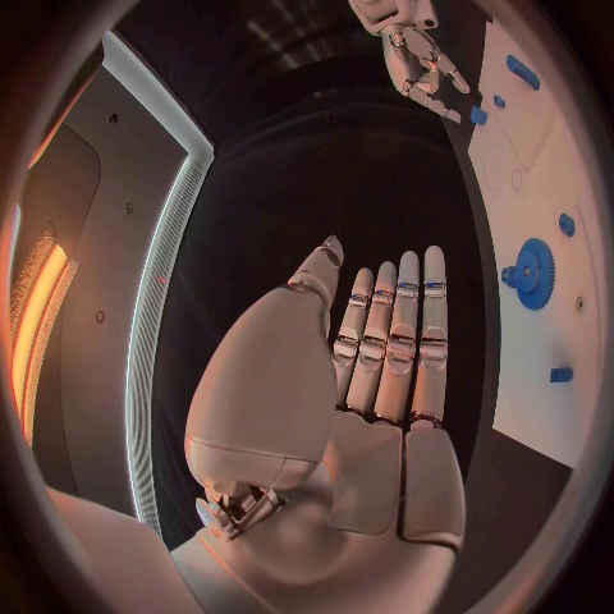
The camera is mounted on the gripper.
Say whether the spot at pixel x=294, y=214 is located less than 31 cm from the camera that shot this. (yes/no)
no
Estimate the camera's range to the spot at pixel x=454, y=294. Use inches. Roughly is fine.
~16 in
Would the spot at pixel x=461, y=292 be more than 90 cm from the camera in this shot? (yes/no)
no
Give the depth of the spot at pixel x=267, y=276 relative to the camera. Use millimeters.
~655 mm
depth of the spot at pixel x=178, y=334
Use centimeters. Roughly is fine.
~86 cm
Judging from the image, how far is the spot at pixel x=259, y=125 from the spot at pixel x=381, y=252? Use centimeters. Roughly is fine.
~138 cm
